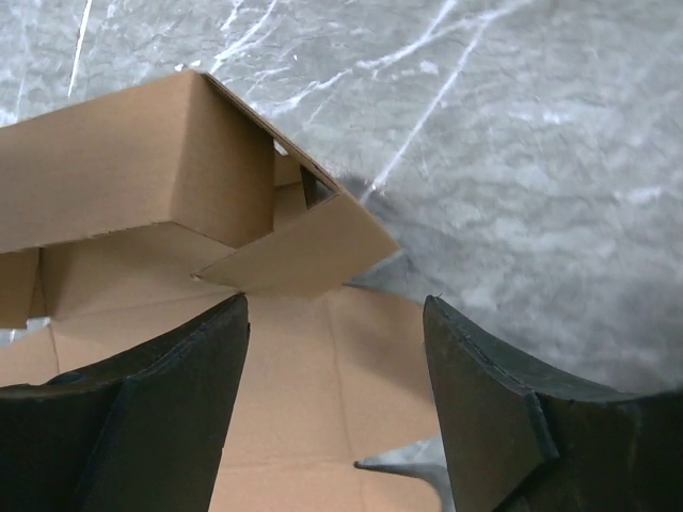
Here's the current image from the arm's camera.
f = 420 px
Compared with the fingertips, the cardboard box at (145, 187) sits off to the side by 46 mm to the left.
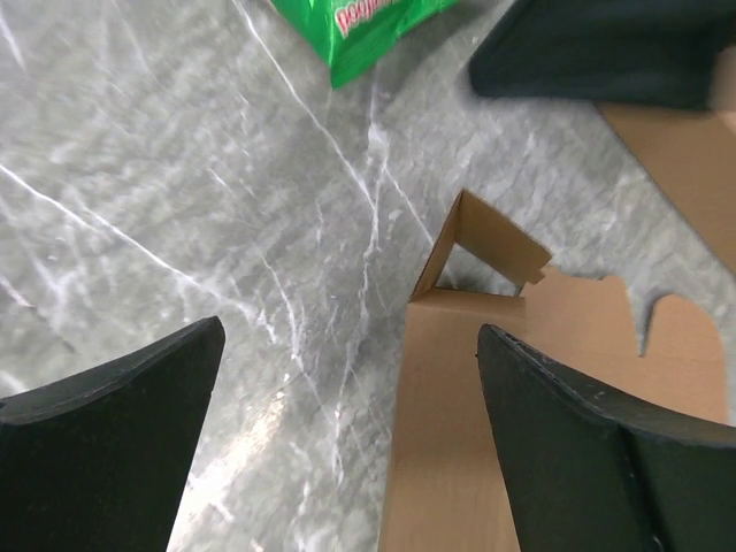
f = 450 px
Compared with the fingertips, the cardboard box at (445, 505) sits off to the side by 36 mm to the right.
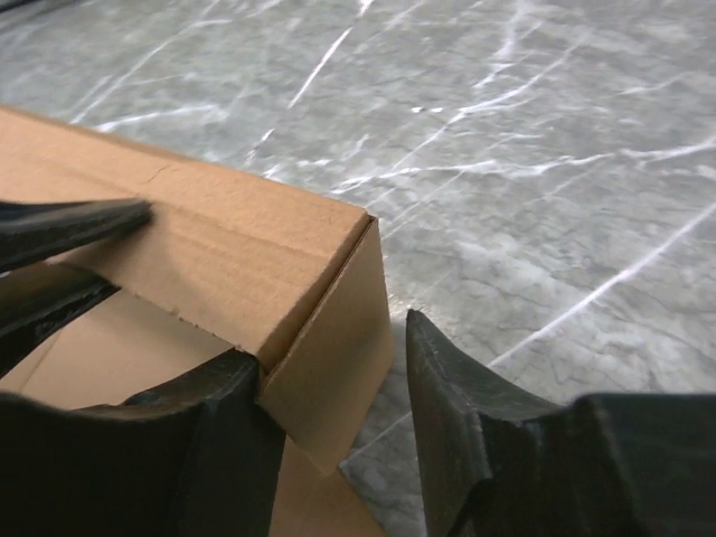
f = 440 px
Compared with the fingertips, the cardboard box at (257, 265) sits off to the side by 22 mm to the left.
